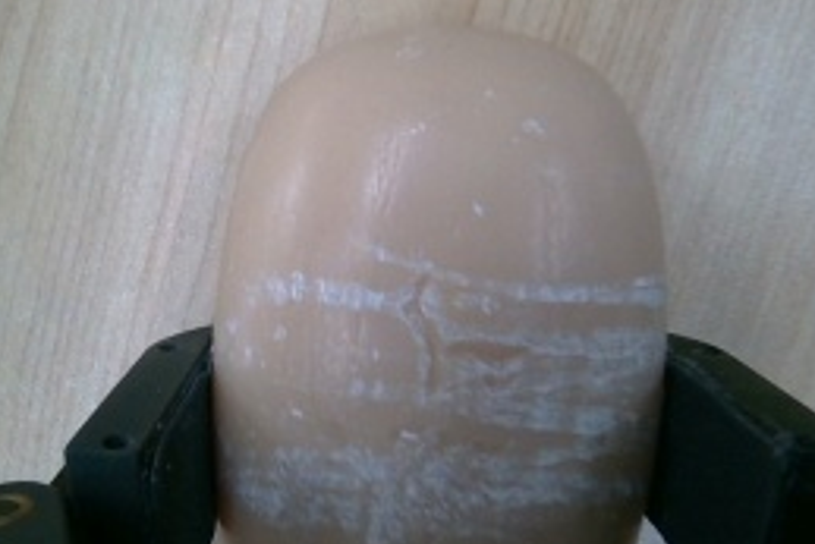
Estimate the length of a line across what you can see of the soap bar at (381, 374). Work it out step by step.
Physical size ≈ 5.0 cm
Endpoints: (215, 374), (662, 374)
Size in the image = 662 - 215 = 447 px
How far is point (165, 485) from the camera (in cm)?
6.9
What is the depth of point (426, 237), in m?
0.07
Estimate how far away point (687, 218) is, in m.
0.10
